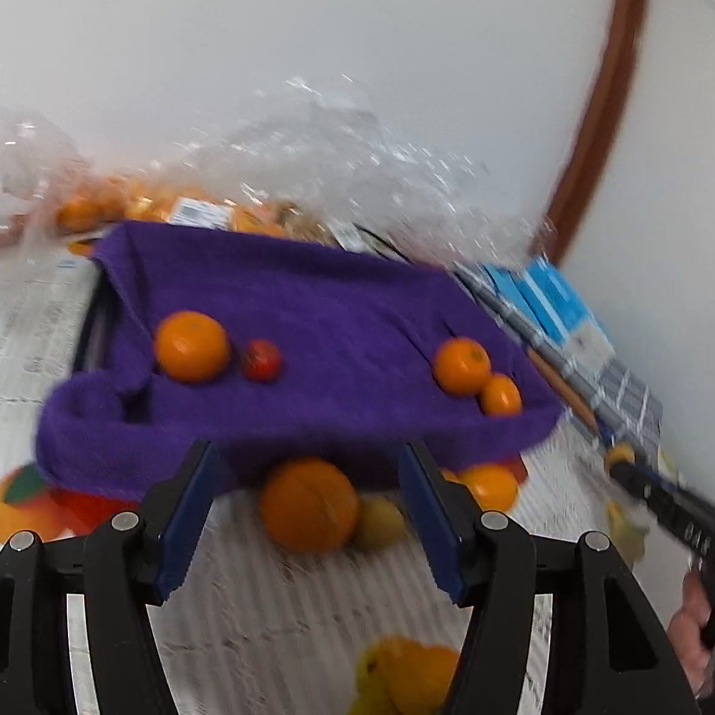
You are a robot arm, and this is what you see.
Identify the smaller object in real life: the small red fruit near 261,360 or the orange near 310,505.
the small red fruit
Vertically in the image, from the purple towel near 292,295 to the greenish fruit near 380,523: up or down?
down
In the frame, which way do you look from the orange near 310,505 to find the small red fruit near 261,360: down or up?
up
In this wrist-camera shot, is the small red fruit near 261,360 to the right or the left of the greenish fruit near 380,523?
left
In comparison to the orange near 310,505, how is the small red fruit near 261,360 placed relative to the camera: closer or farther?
farther
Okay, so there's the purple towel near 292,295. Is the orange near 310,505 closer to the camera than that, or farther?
closer
